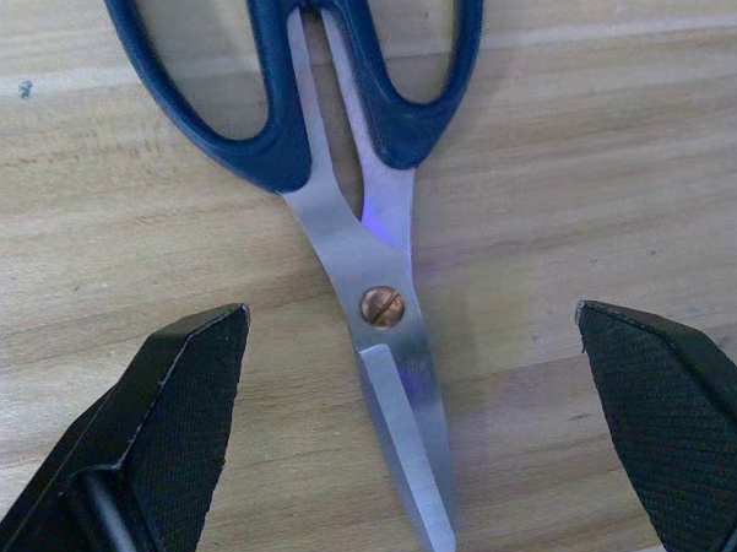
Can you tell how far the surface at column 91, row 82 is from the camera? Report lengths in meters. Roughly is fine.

About 0.11 m.

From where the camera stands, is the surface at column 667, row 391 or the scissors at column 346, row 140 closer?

The closer one is the surface at column 667, row 391.

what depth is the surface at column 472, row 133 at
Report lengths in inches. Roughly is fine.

Roughly 5 in.

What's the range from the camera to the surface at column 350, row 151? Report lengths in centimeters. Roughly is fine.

Close to 12 cm.

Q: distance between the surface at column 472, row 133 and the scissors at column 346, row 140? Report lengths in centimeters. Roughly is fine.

The distance is about 3 cm.

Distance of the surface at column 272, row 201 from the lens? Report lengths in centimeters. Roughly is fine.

12 cm or so.

